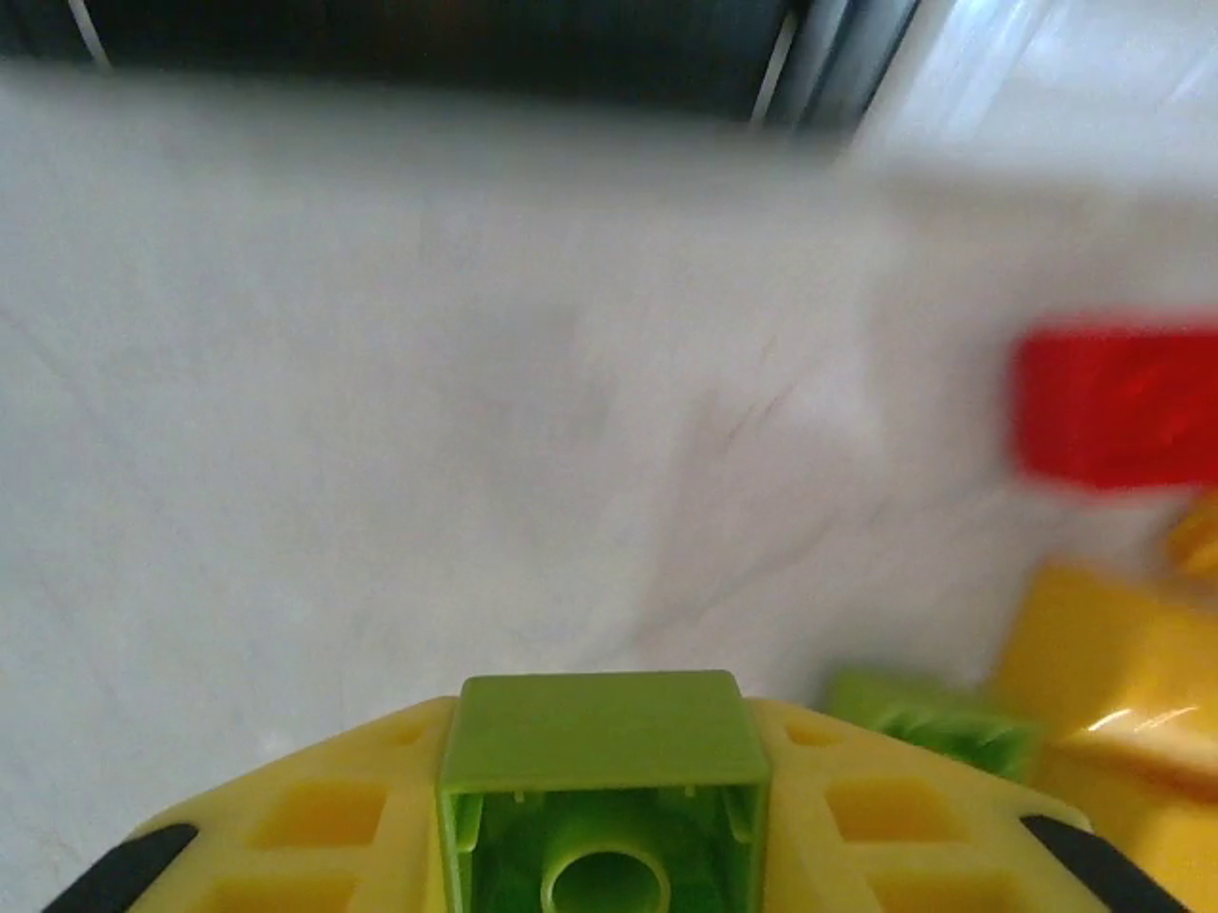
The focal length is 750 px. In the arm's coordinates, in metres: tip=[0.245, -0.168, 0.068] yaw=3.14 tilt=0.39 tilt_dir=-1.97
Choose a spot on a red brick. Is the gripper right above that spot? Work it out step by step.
Red brick: at (1114, 404)
Going straight down, the gripper lands at: (604, 741)
Error right in the image ~ 0.097 m
Error up in the image ~ 0.039 m
Image right, in the arm's axes = (cos(yaw), sin(yaw)) = (cos(3.14), sin(3.14)) = (-1.000, 0.002)
Image up, in the arm's axes = (-sin(yaw), cos(yaw)) = (-0.002, -1.000)
Move = error right * image right + error up * image up = 0.097 * (-1.000, 0.002) + 0.039 * (-0.002, -1.000) = (-0.097, -0.039) m
Goal = tip + move = (0.245, -0.168) + (-0.097, -0.039) = (0.148, -0.207) m
Distance to move = sqrt((-0.097)**2 + (-0.039)**2) = 0.105 m
Lined up (within 0.02 m)? 0.105 >= 0.02, so no
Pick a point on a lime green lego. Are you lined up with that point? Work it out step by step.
Lime green lego: at (606, 771)
Going straight down, the gripper lands at: (604, 741)
Error right in the image ~ -0.003 m
Error up in the image ~ 0.007 m (measured in the arm's xy plane; from this camera angle, the point appears below the landing spot)
Image right, in the arm's axes = (cos(yaw), sin(yaw)) = (cos(3.14), sin(3.14)) = (-1.000, 0.002)
Image up, in the arm's axes = (-sin(yaw), cos(yaw)) = (-0.002, -1.000)
Move = error right * image right + error up * image up = -0.003 * (-1.000, 0.002) + 0.007 * (-0.002, -1.000) = (0.003, -0.007) m
Goal = tip + move = (0.245, -0.168) + (0.003, -0.007) = (0.248, -0.175) m
Distance to move = sqrt(0.003**2 + (-0.007)**2) = 0.008 m
Lined up (within 0.02 m)? 0.008 < 0.02, so yes
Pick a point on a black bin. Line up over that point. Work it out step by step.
Black bin: at (421, 46)
Going straight down, the gripper lands at: (604, 741)
Error right in the image ~ -0.021 m
Error up in the image ~ 0.089 m
Image right, in the arm's axes = (cos(yaw), sin(yaw)) = (cos(3.14), sin(3.14)) = (-1.000, 0.002)
Image up, in the arm's axes = (-sin(yaw), cos(yaw)) = (-0.002, -1.000)
Move = error right * image right + error up * image up = -0.021 * (-1.000, 0.002) + 0.089 * (-0.002, -1.000) = (0.021, -0.089) m
Goal = tip + move = (0.245, -0.168) + (0.021, -0.089) = (0.266, -0.257) m
Distance to move = sqrt(0.021**2 + (-0.089)**2) = 0.091 m
Lined up before the move (within 0.02 m)? 0.091 >= 0.02, so no
